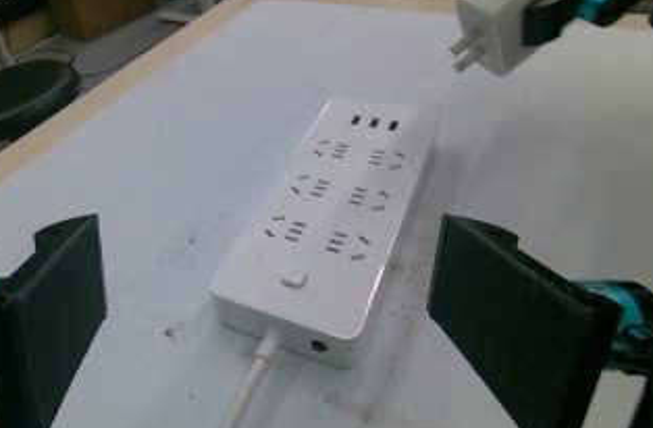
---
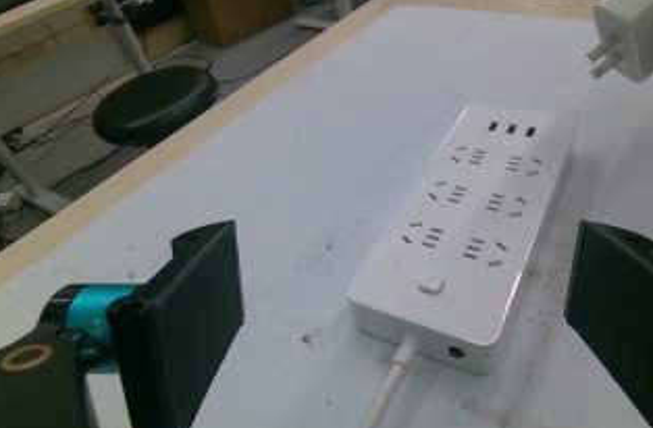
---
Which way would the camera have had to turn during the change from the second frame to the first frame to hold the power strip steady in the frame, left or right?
Left
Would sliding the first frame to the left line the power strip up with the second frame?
No
